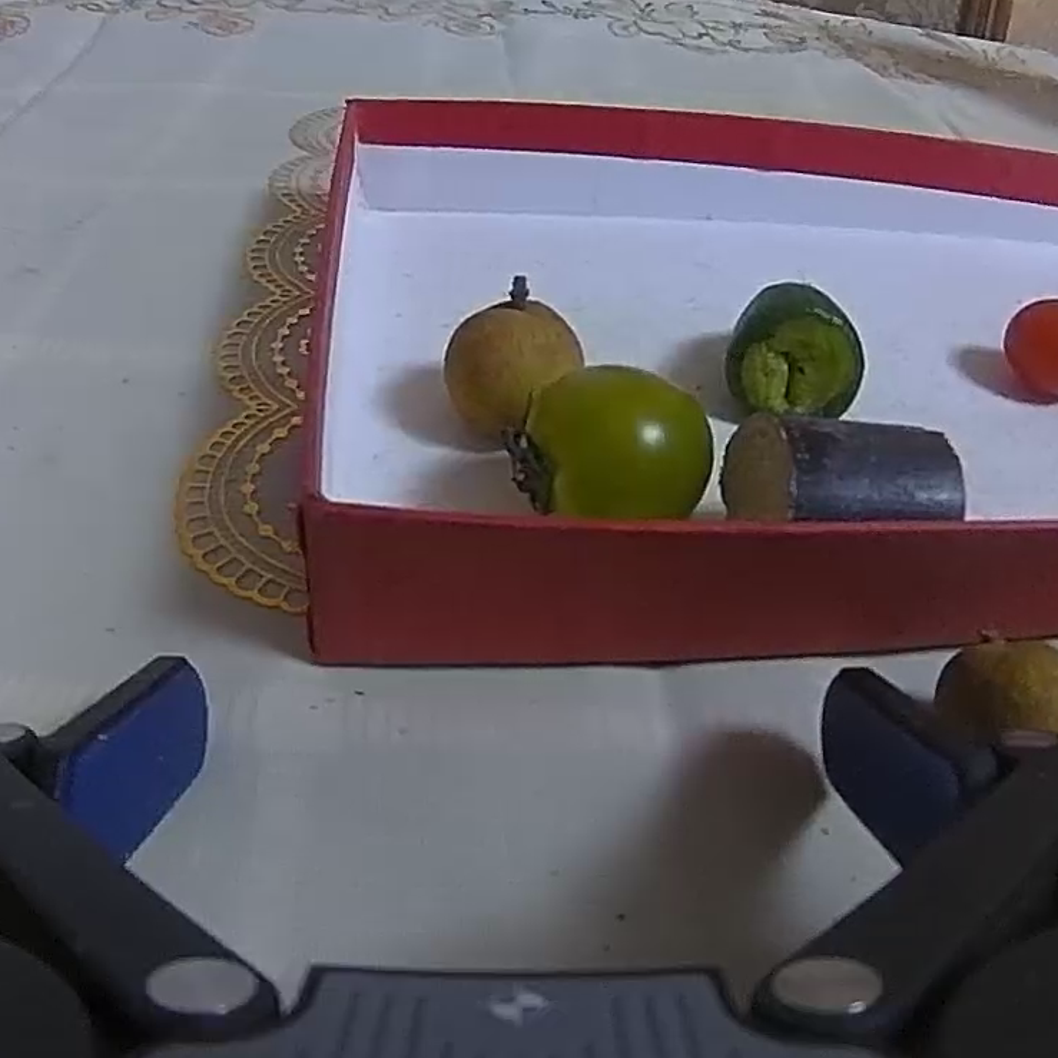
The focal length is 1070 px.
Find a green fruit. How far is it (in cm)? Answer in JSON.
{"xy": [613, 443], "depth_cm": 18.1}
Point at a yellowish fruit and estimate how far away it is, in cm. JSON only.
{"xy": [517, 347], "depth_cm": 21.3}
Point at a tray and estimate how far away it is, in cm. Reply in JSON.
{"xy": [644, 224], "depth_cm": 32.1}
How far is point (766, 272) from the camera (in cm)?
30.3
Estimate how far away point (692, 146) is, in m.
0.320
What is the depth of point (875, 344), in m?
0.275
